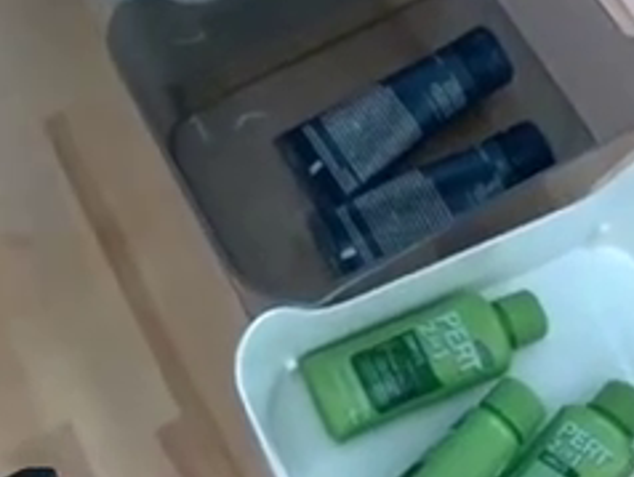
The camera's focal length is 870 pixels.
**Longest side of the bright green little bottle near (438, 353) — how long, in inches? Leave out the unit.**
3.9

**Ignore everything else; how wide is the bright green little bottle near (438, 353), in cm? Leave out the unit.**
3.6

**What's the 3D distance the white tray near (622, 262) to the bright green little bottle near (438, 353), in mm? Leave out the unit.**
102

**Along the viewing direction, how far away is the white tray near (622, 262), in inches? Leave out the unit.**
14.9

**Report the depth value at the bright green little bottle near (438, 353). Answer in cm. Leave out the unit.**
34.2

